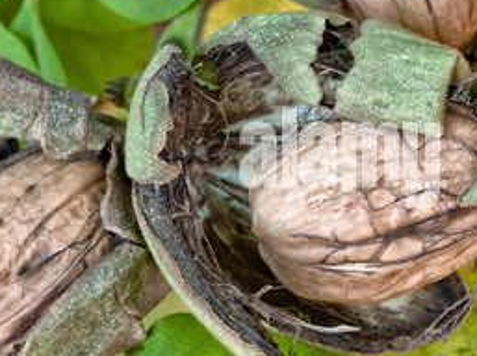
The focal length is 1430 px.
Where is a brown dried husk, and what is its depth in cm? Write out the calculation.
Location: (227, 214)
Opposite edges: (171, 80), (364, 351)
Size in the image = sqrt((364 - 171)^2 + (351 - 80)^2) = 333 px
True size ≈ 5.5 cm
Depth = focal length * true size / size in the image = 1430 * 5.5 / 333 = 23.6 cm
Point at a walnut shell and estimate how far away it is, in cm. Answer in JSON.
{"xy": [373, 208], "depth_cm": 21.9}
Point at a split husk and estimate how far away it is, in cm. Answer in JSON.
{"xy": [316, 89], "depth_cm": 21.8}
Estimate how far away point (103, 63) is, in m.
0.309
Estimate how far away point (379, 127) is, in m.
0.219
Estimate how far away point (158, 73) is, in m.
0.219
